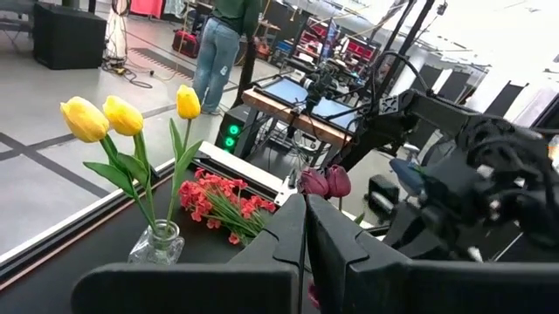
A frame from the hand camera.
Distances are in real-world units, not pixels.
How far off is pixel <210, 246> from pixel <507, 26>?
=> approx 5.130 metres
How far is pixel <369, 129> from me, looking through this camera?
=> Somewhere near 0.566 metres.
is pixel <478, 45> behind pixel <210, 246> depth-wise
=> yes
